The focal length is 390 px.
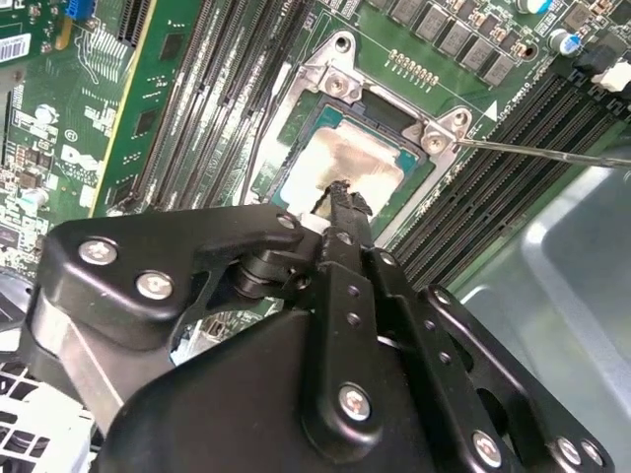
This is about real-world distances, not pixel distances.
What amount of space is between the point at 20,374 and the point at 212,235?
23.1cm

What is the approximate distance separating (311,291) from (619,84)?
0.129m

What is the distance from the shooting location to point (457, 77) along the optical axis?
149 mm

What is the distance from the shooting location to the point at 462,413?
0.233ft

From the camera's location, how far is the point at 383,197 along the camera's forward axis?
171mm

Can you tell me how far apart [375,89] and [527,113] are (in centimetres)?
6.2

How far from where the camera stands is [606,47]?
12.7 cm

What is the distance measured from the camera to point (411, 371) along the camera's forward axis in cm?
8.4

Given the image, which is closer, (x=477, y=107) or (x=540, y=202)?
(x=477, y=107)

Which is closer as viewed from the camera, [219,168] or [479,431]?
[479,431]

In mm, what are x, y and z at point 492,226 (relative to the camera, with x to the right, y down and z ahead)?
(85, -4, 186)

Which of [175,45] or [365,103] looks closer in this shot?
[175,45]

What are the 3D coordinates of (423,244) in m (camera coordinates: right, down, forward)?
(0.054, 0.005, 0.192)

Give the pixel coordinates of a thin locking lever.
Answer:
(542, 154)

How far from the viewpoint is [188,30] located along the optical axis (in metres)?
0.135

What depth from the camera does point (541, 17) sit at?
0.137m

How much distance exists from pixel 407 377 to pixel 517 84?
4.95 inches

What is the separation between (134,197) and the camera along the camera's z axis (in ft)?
0.574
